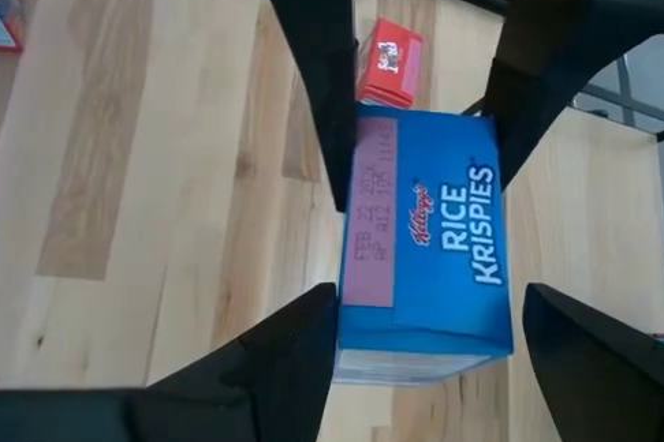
Prompt: Is the gripper's aim off the red box near 391,52 by no more than 3 centimetres? Yes or no?
Response: No.

Prompt: Looking down the gripper's axis, how far ahead of the tips is the red box near 391,52? Roughly is fine.
Response: About 30 centimetres.

